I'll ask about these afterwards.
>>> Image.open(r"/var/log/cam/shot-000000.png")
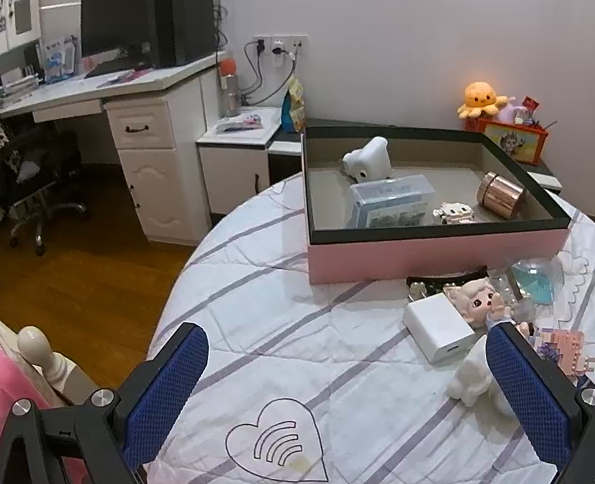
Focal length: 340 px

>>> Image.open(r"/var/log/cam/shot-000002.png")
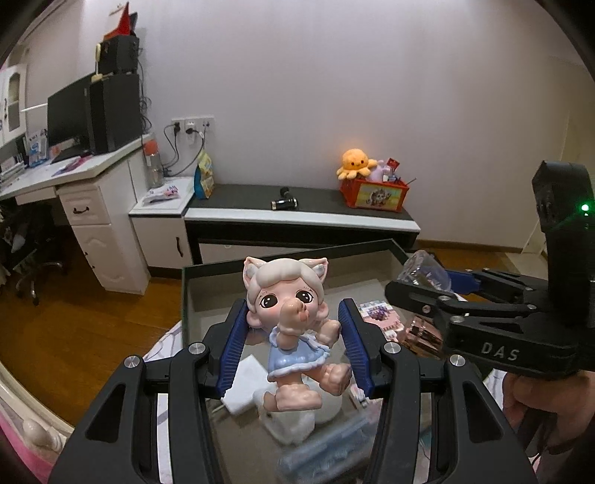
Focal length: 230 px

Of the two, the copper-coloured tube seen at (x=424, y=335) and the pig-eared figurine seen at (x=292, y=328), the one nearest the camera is the pig-eared figurine.
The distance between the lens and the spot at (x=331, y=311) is 11 inches.
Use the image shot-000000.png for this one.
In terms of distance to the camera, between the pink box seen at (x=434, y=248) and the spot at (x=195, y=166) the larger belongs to the spot at (x=195, y=166).
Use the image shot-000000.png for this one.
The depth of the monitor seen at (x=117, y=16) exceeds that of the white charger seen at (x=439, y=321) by 36 inches.
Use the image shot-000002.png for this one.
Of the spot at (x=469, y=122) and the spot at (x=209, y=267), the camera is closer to the spot at (x=209, y=267).
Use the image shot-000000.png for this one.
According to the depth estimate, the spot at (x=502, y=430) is 7 inches from the camera.
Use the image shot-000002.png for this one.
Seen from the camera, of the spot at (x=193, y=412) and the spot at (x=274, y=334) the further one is the spot at (x=274, y=334).
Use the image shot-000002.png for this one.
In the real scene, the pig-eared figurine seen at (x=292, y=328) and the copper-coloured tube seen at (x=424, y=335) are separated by 7 inches, point to point.
